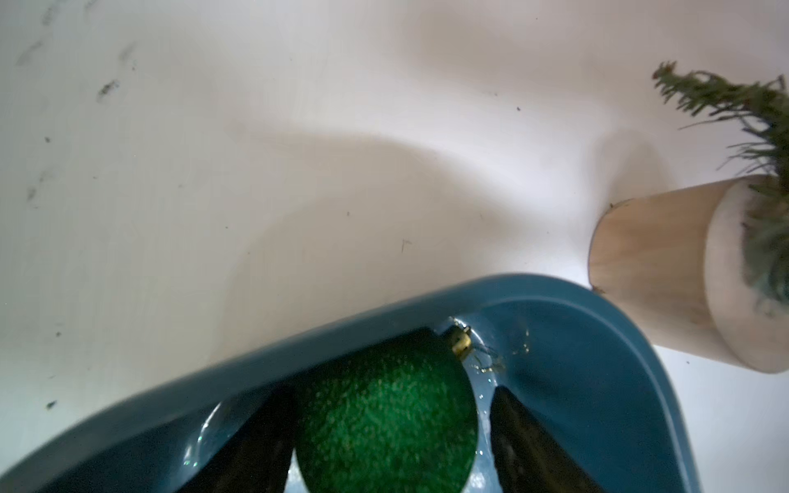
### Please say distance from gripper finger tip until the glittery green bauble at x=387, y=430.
16 mm

